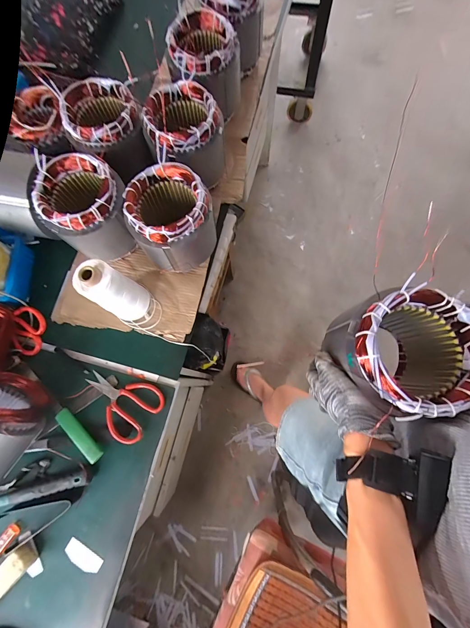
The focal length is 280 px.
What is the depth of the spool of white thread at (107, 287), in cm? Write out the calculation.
Edges: (76, 268), (148, 313)
Physical size across the line of sight ≈ 15.5 cm
Size in pixels = sqrt((148 - 76)^2 + (313 - 268)^2) = 85 px
Depth = focal length * physical size / size in pixels = 280 * 15.5 / 85 = 51.1 cm
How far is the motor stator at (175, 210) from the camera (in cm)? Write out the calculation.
Edges: (169, 162), (169, 271)
Physical size across the line of sight ≈ 20.7 cm
Size in pixels = 271 - 162 = 109 px
Depth = focal length * physical size / size in pixels = 280 * 20.7 / 109 = 53.2 cm
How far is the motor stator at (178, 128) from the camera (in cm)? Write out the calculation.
Edges: (205, 88), (205, 186)
Physical size across the line of sight ≈ 19.6 cm
Size in pixels = 186 - 88 = 98 px
Depth = focal length * physical size / size in pixels = 280 * 19.6 / 98 = 56.0 cm
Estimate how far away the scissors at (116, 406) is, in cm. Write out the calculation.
Edges: (93, 371), (137, 442)
Physical size across the line of sight ≈ 16.1 cm
Size in pixels = sqrt((137 - 93)^2 + (442 - 371)^2) = 84 px
Depth = focal length * physical size / size in pixels = 280 * 16.1 / 84 = 53.7 cm
